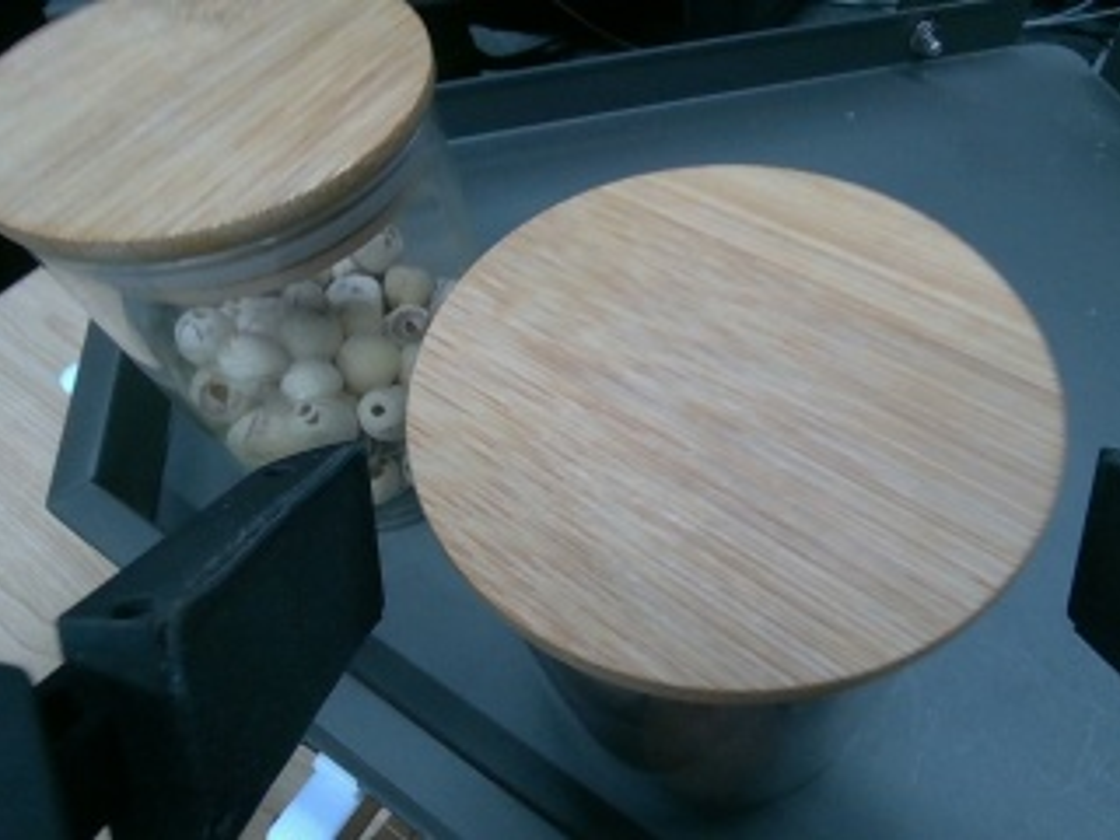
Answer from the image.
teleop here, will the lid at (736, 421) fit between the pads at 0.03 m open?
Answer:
No.
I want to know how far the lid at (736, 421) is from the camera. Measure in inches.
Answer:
3.0 in.
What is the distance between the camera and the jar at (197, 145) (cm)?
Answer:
10.2 cm.
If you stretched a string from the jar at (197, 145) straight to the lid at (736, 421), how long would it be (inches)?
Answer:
3.3 in.
